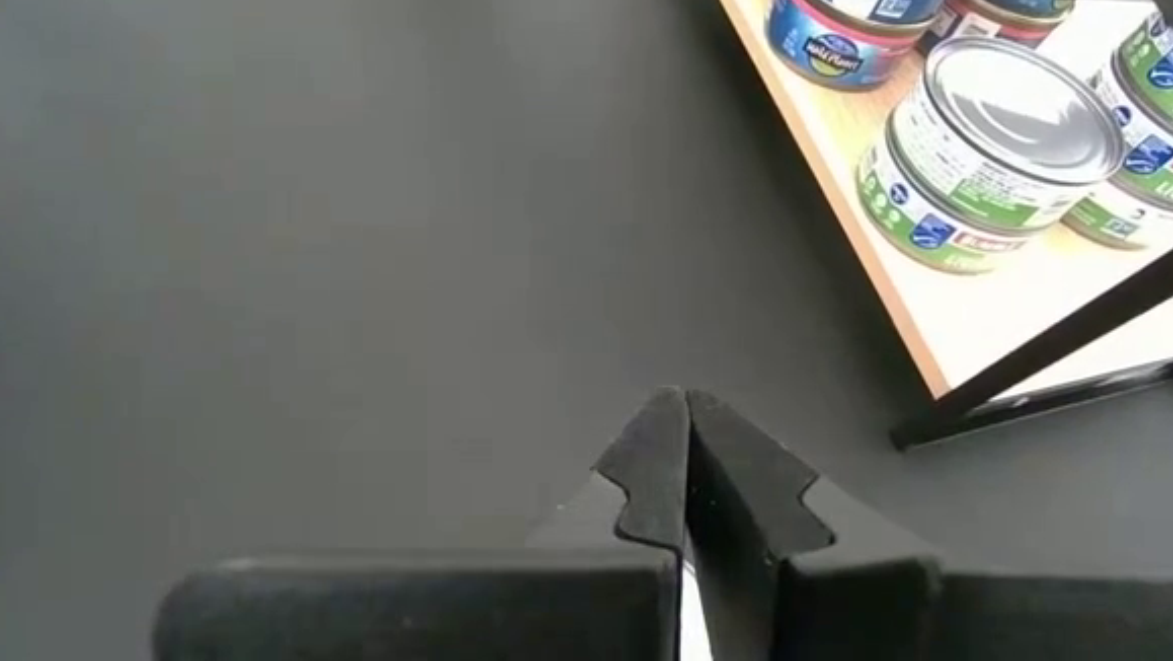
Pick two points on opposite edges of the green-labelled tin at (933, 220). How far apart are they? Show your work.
True span ≈ 7.3 cm
Endpoints: (859, 165), (995, 265)
Span in the image = √((995 - 859)² + (265 - 165)²) = 169 px
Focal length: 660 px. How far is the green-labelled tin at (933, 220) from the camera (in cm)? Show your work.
Depth = focal length · true span / span in the image = 660 · 7.3 / 169 = 28.5 cm
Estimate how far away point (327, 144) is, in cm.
32.1
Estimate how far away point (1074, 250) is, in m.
0.323
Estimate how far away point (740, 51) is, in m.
0.430
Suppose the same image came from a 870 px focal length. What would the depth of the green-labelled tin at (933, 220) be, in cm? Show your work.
Depth = focal length · true span / span in the image = 870 · 7.3 / 169 = 37.6 cm
